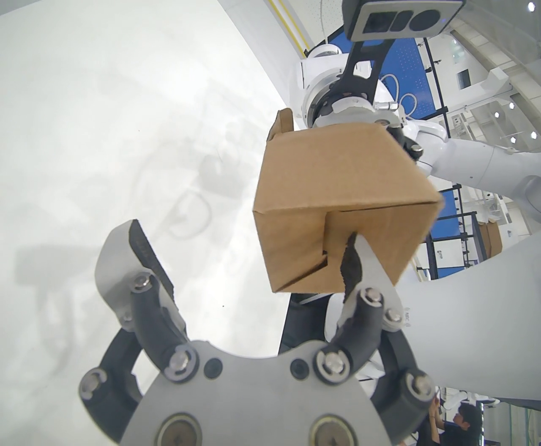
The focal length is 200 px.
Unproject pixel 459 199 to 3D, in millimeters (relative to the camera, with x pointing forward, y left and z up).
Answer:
(3108, -3262, 444)

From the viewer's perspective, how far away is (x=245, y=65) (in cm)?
47.5

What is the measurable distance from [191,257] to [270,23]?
8.903 feet

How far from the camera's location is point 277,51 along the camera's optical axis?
1.929 metres

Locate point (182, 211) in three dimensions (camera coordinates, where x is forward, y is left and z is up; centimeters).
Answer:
(29.7, 11.2, 2.1)

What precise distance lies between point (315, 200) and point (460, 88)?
580.5 cm

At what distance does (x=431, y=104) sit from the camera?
239.8 cm

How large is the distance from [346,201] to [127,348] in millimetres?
109

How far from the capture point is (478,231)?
1431 mm

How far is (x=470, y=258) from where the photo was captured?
324.8 centimetres

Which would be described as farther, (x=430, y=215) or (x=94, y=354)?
(x=94, y=354)

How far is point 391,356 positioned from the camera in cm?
7.0

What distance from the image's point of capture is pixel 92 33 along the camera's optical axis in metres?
0.236

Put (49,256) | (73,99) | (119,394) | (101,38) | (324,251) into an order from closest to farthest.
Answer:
(119,394) < (324,251) < (49,256) < (73,99) < (101,38)

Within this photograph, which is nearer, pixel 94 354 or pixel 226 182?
pixel 94 354

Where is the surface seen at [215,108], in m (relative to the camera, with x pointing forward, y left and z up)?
(0.382, 0.083, 0.226)

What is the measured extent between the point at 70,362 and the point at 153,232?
15.4 cm

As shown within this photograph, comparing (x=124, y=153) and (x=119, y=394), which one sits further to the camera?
(x=124, y=153)

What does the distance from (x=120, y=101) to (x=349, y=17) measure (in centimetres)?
27.8

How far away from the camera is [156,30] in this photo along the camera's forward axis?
30.9 centimetres

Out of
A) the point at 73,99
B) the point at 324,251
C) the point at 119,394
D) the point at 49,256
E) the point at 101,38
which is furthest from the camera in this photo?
the point at 101,38

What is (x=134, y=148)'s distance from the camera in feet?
0.853

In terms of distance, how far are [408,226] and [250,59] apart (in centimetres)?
59.1
